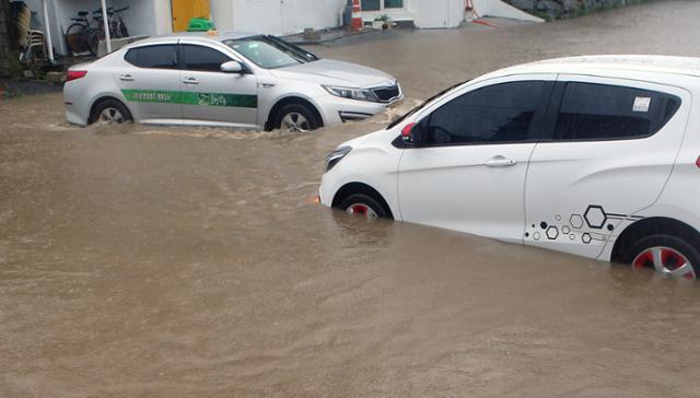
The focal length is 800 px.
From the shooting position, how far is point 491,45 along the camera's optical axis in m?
22.6

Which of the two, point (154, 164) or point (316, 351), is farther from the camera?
point (154, 164)

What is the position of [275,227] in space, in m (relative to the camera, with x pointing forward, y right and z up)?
(7.21, -0.67, -0.26)

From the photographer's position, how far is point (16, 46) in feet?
60.8

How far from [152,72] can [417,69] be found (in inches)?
307

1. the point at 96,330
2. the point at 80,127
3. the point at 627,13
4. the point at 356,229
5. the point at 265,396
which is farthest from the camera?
the point at 627,13

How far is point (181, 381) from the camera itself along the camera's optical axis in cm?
444

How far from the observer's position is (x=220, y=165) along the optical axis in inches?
373

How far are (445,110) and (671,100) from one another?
5.45ft

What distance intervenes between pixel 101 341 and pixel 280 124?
600cm

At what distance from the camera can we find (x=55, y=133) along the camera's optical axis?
11.9 metres

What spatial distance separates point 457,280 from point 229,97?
6071 millimetres

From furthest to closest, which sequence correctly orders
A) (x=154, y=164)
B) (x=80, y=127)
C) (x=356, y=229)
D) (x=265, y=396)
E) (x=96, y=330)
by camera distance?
(x=80, y=127) > (x=154, y=164) > (x=356, y=229) > (x=96, y=330) > (x=265, y=396)

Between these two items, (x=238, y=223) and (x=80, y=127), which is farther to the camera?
(x=80, y=127)

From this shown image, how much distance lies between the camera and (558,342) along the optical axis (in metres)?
4.64

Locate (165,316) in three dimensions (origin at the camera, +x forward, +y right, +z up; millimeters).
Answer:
(5301, -1215, -775)

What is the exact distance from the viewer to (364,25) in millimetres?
26891

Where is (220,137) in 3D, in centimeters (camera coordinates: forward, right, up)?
(1081, -174, 83)

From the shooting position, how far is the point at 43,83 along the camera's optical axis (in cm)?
1736

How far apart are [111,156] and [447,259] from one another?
570 cm

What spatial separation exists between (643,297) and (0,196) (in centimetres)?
668

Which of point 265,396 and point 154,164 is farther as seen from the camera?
point 154,164

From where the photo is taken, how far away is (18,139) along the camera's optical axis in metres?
11.8
